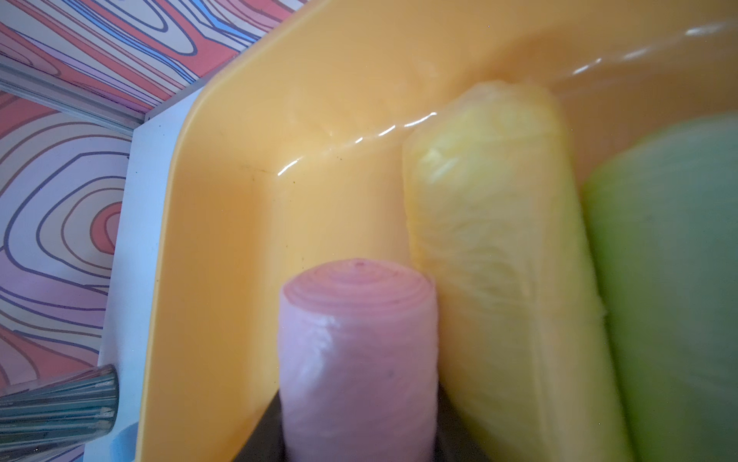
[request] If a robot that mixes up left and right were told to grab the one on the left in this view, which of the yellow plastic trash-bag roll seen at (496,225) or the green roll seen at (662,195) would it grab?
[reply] the green roll
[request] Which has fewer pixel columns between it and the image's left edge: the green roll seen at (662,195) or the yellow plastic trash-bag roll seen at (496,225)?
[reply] the yellow plastic trash-bag roll
